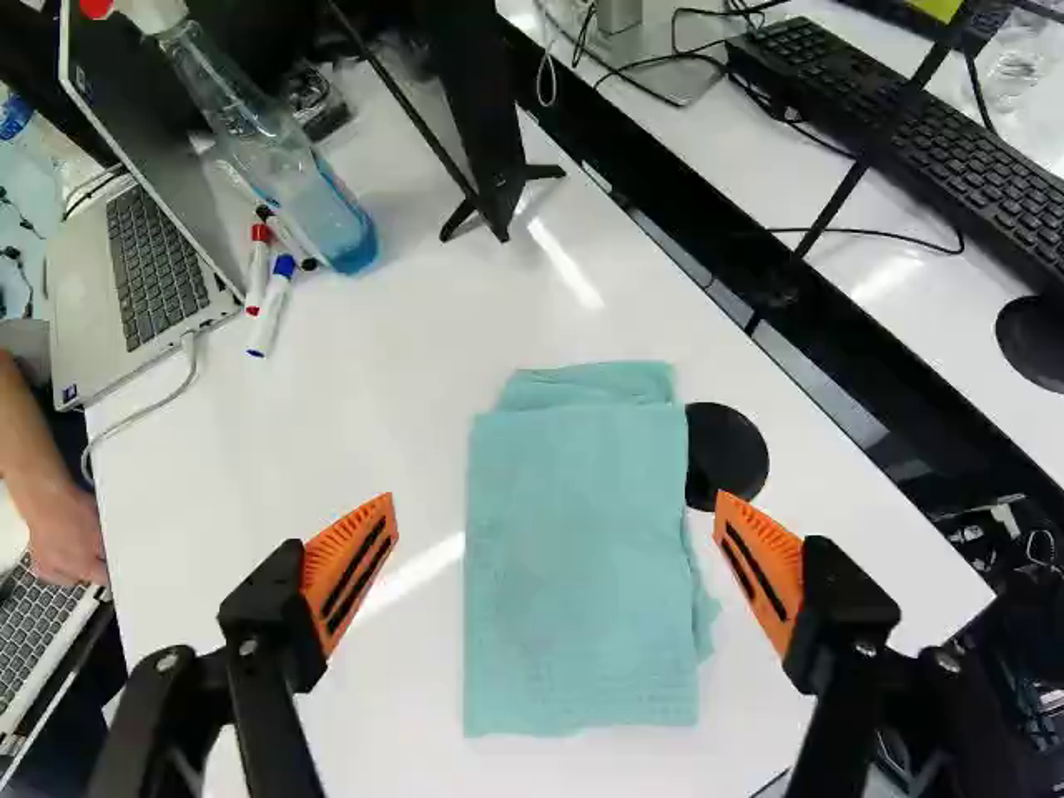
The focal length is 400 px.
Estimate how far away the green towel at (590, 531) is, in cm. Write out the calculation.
Real span ≈ 26.3 cm
Edges: (590, 364), (590, 725)
Span in pixels = 725 − 364 = 361 px
Distance = focal length × real span / span in pixels = 400 × 26.3 / 361 = 29.1 cm
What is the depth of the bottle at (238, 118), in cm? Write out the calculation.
Real span ≈ 5.3 cm
Edges: (216, 140), (263, 95)
Span in pixels = √((263 − 216)² + (140 − 95)²) = 65 px
Distance = focal length × real span / span in pixels = 400 × 5.3 / 65 = 32.6 cm
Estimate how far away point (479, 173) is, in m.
0.306
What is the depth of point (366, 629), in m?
0.302
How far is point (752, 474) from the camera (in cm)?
30.7
